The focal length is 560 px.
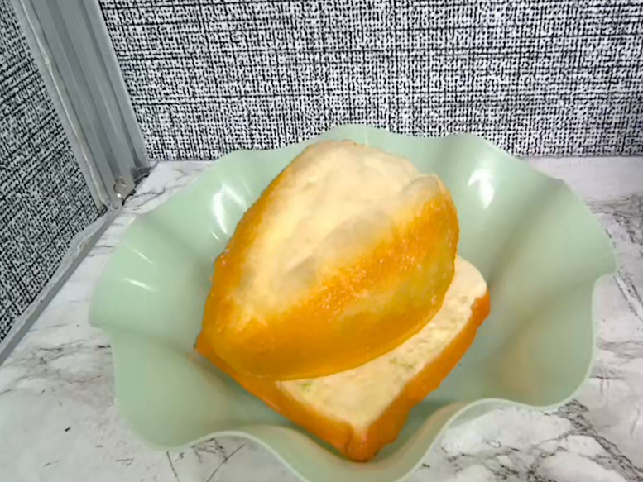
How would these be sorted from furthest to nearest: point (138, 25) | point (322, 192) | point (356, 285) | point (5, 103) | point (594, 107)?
point (138, 25) → point (594, 107) → point (5, 103) → point (322, 192) → point (356, 285)

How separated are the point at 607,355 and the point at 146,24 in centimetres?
41.4

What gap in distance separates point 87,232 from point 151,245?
0.217 m

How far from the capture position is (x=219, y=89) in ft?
1.620

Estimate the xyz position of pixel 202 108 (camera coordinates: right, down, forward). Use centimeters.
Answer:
(-9.9, -10.3, 50.5)

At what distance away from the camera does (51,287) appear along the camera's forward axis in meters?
0.425

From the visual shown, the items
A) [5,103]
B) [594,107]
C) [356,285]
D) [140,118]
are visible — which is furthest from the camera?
[140,118]

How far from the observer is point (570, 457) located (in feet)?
0.714

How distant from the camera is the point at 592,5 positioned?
1.348 ft

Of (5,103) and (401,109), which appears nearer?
(5,103)

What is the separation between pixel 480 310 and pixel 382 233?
0.078 metres

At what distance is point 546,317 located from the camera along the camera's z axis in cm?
22.7

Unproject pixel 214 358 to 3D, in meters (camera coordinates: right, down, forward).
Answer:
(-0.044, 0.048, 0.240)

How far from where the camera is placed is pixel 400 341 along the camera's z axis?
0.238m

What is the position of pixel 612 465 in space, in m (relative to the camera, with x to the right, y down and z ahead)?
(0.122, 0.087, 0.212)

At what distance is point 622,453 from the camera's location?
0.216 m

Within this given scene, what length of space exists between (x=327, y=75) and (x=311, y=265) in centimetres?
28.8

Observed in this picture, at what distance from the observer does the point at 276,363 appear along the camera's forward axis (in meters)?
0.220

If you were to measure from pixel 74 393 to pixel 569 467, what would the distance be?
9.42 inches

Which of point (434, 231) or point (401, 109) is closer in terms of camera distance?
point (434, 231)

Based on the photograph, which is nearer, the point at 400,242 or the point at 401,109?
the point at 400,242

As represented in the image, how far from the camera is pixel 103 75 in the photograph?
0.487 meters
